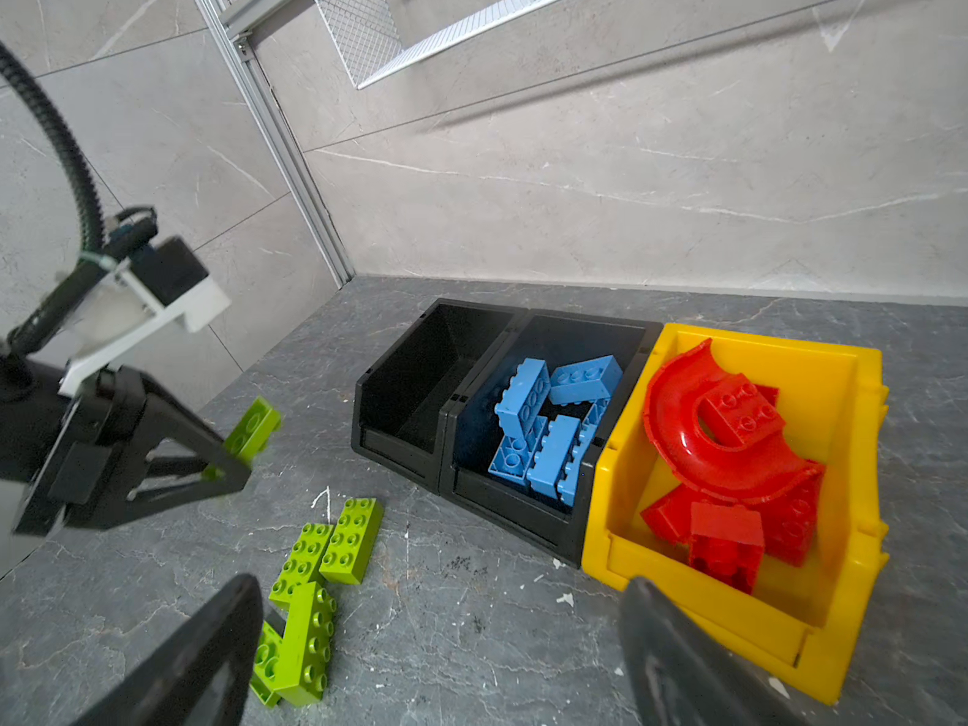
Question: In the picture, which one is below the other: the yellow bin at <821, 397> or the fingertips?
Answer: the fingertips

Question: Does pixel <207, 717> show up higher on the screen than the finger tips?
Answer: no

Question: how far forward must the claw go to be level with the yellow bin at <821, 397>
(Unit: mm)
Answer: 168mm

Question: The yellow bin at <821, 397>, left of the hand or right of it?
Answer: right

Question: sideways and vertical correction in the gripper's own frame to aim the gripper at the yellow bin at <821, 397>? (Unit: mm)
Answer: right by 256mm / down by 57mm

